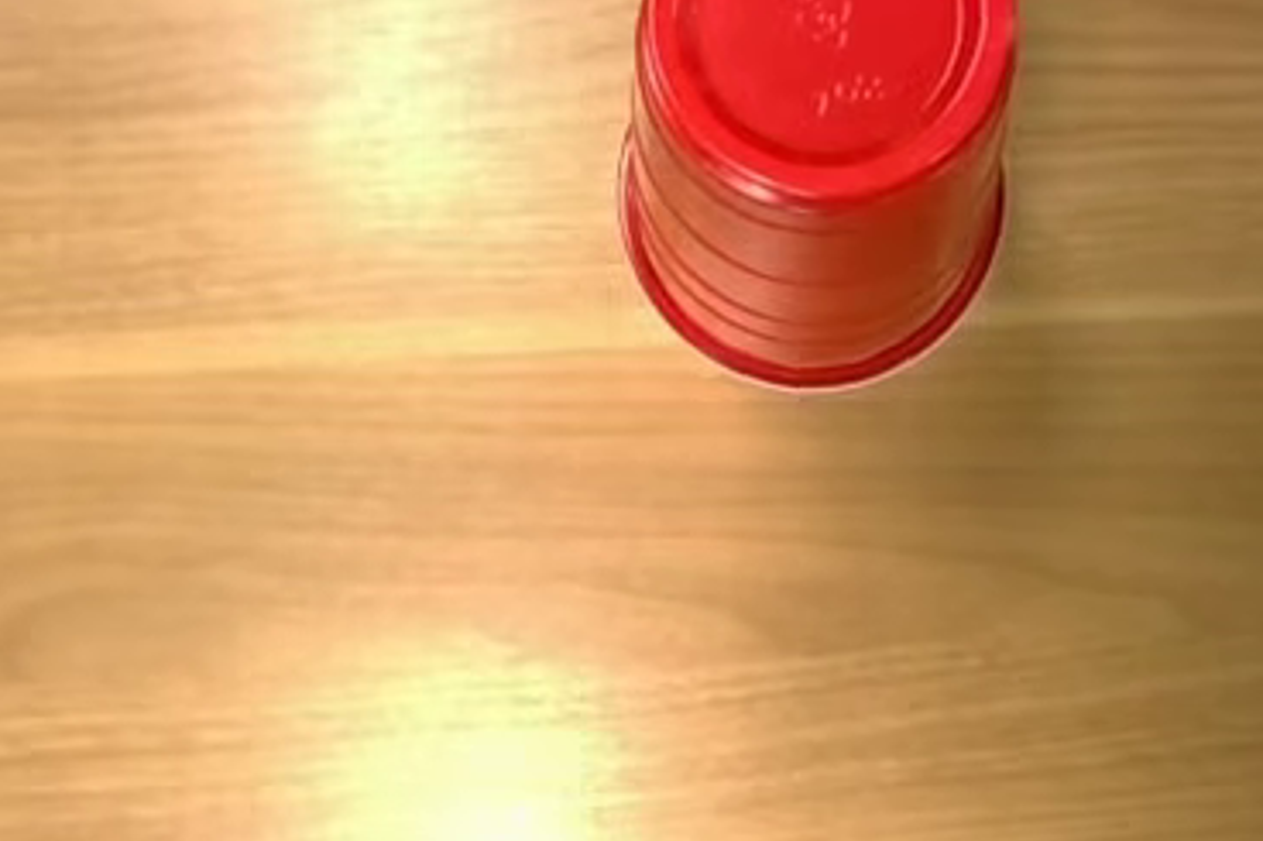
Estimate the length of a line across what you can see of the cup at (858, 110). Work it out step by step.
Actual size ~ 6.3 cm
Edges: (633, 92), (1003, 123)
Size in pixels = sqrt((1003 - 633)**2 + (123 - 92)**2) = 371 px
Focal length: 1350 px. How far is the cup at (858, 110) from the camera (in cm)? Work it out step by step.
Depth = focal length * actual size / size in pixels = 1350 * 6.3 / 371 = 22.9 cm
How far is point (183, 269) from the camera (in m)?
0.34
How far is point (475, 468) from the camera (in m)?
0.34
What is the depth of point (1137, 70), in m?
0.33
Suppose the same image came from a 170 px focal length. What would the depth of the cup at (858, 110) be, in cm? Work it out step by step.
Depth = focal length * actual size / size in pixels = 170 * 6.3 / 371 = 2.9 cm
